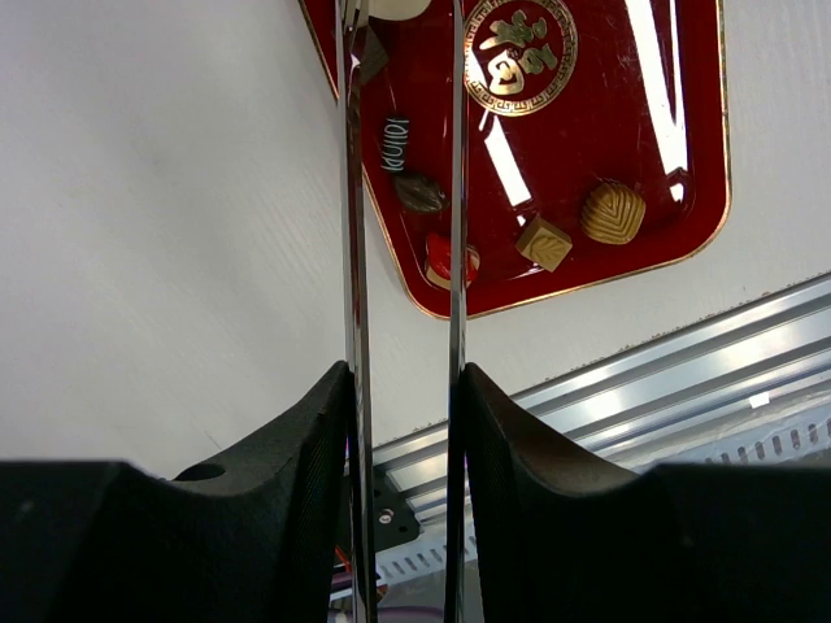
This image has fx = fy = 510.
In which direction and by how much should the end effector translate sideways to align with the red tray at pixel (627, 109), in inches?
4.2 in to the right.

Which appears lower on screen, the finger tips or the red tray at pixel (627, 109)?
The finger tips.

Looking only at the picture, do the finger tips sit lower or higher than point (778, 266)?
Lower.

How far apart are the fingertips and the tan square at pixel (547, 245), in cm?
14.5 cm.

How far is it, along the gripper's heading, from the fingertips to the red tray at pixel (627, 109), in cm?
15.1 cm.

